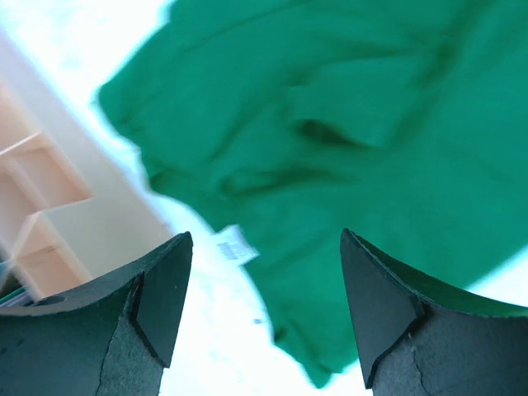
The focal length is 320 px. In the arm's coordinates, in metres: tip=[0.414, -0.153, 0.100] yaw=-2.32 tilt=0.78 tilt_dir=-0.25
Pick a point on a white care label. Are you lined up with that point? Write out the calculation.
White care label: at (232, 243)
Where the gripper would land if lowered straight down: (314, 205)
Error right in the image ≈ -0.072 m
Error up in the image ≈ -0.041 m
Image right, in the arm's axes = (cos(yaw), sin(yaw)) = (cos(-2.32), sin(-2.32)) = (-0.681, -0.732)
Image up, in the arm's axes = (-sin(yaw), cos(yaw)) = (0.732, -0.681)
Move = error right * image right + error up * image up = -0.072 * (-0.681, -0.732) + (-0.041) * (0.732, -0.681) = (0.019, 0.081) m
Target = tip + move = (0.414, -0.153) + (0.019, 0.081) = (0.433, -0.072) m
Length of the move = sqrt(0.019^2 + 0.081^2) = 0.083 m
Lined up (within 0.02 m)? 0.083 >= 0.02, so no
